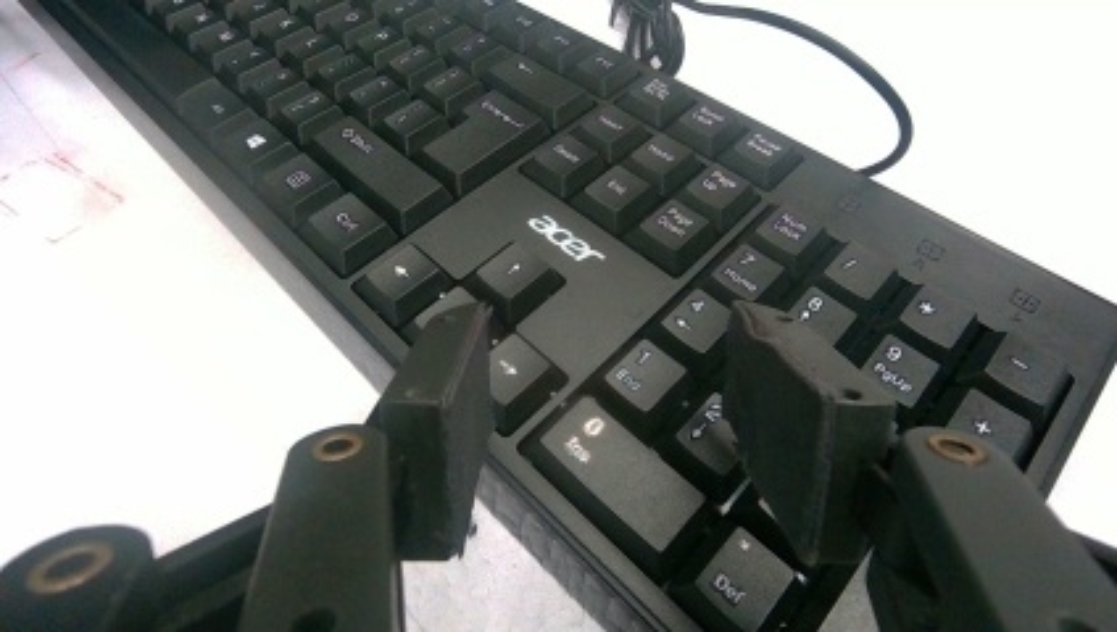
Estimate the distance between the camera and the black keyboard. 0.167 meters
